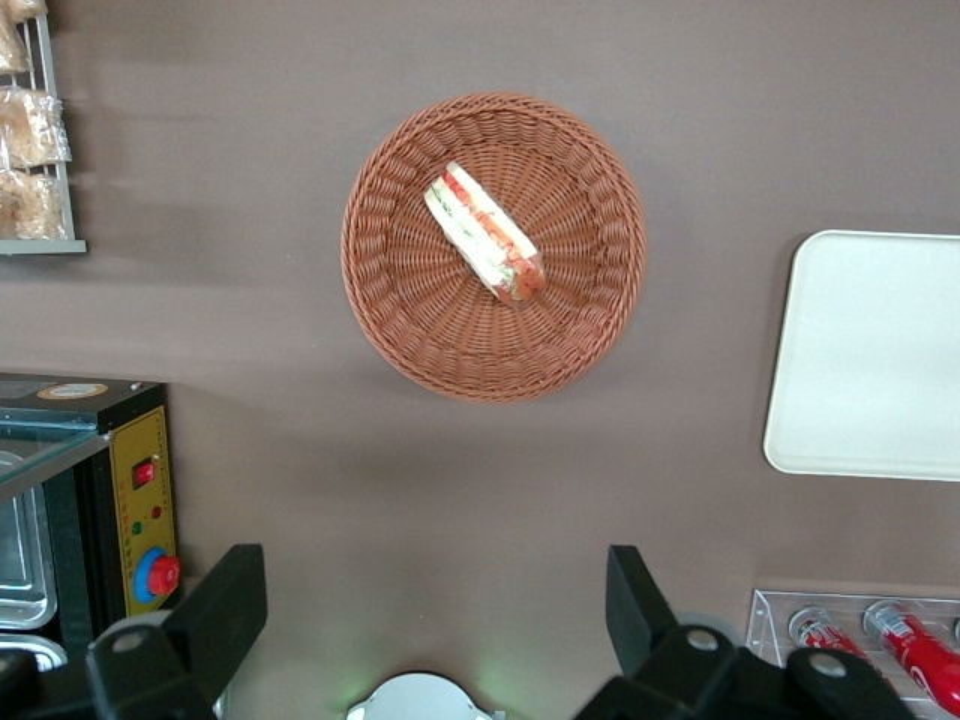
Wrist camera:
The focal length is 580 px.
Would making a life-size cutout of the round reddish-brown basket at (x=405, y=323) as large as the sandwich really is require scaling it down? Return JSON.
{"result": "yes"}
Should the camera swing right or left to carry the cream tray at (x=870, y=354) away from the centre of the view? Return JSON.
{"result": "left"}
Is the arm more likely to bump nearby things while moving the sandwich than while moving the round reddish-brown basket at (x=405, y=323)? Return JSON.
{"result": "no"}
